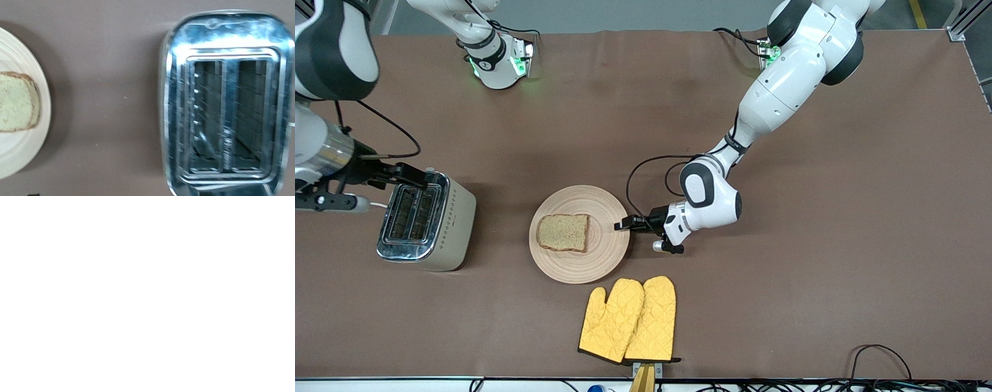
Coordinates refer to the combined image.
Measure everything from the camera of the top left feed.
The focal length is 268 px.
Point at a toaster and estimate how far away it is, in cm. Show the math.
Position in the image: (228, 110)
Edges: (159, 110), (290, 108)
Apparent size = √((290 − 159)² + (110 − 108)²) = 131 px
Physical size ≈ 15.7 cm
Depth = focal length × physical size ÷ apparent size = 268 × 15.7 ÷ 131 = 32.1 cm
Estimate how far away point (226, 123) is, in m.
0.325
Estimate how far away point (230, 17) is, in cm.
30.2
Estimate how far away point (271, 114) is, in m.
0.322
